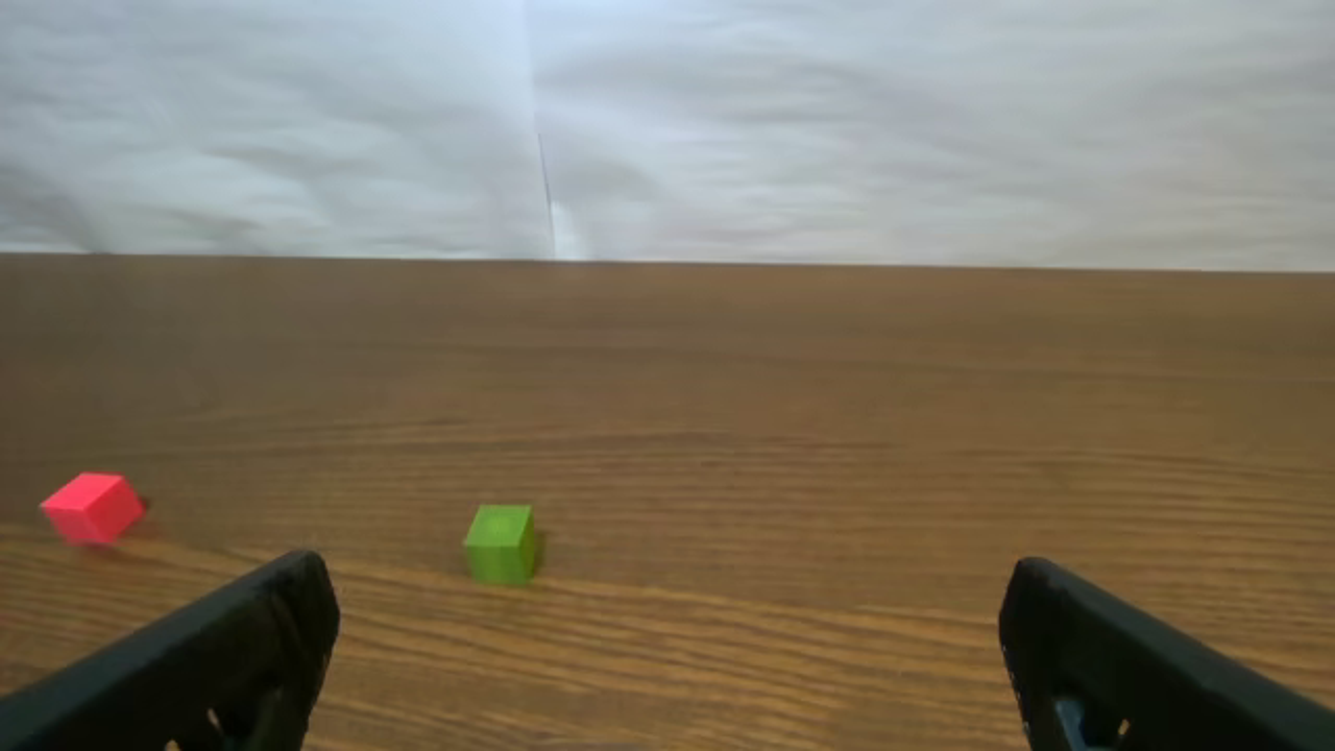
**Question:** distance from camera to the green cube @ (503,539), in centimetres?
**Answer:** 32 cm

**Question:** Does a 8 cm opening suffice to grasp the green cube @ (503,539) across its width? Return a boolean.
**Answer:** true

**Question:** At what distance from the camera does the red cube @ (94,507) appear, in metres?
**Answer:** 0.36 m

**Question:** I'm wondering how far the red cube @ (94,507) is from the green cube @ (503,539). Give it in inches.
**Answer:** 9 in

